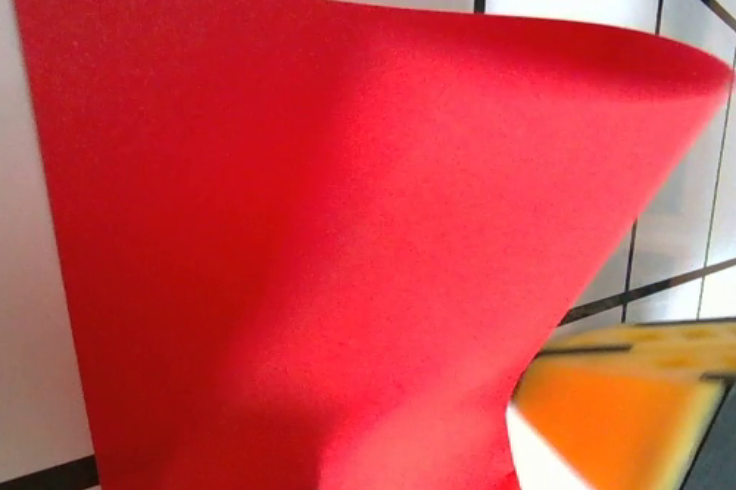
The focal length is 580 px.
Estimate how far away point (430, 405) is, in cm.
10.6
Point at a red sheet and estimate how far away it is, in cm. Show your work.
Position in the image: (334, 211)
Opposite edges: (307, 489), (370, 6)
Apparent size = sqrt((370 - 307)^2 + (489 - 6)^2) = 487 px
True size: about 6.9 cm
Depth = focal length * true size / apparent size = 580 * 6.9 / 487 = 8.2 cm
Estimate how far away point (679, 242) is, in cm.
19.8
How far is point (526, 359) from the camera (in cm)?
13.0
